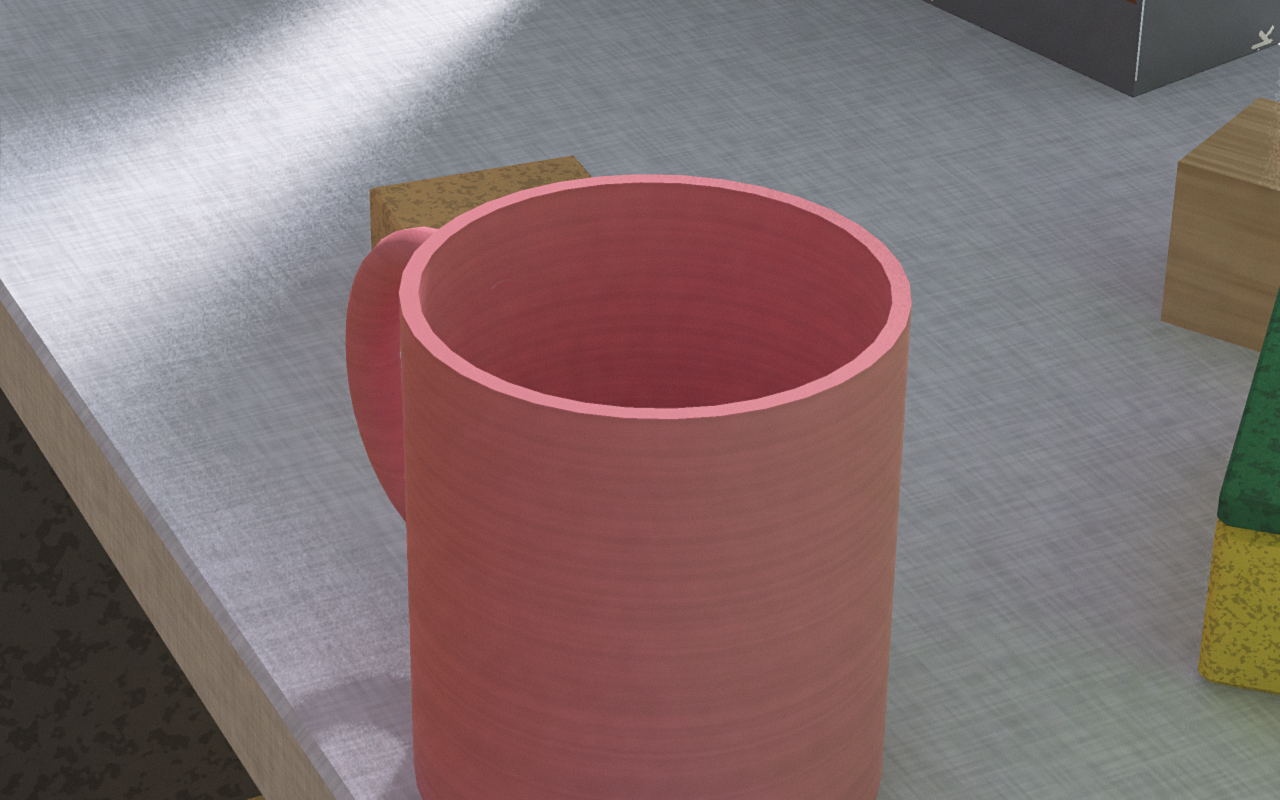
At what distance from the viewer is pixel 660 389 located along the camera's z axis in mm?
545

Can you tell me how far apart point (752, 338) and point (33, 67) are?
1.007 feet

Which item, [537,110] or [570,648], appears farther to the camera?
[537,110]

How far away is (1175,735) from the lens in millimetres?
546

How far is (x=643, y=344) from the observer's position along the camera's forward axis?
0.54m

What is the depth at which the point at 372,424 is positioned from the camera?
55.9cm

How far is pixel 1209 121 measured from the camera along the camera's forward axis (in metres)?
0.76

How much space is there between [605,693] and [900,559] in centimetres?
12.3

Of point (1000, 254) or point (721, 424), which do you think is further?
point (1000, 254)

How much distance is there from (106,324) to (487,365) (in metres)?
0.17

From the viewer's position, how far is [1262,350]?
0.58 m

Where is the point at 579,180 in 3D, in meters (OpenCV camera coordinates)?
(-0.010, -0.037, 0.525)

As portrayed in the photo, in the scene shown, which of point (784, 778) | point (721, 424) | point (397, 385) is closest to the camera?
point (721, 424)

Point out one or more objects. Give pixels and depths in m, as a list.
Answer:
- mug (640, 527): 0.468 m

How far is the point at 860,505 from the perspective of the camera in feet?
1.59

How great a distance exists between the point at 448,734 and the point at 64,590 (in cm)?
99.5

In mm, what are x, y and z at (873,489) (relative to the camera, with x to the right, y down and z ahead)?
(36, 14, 487)

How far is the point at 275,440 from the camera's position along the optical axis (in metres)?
0.63
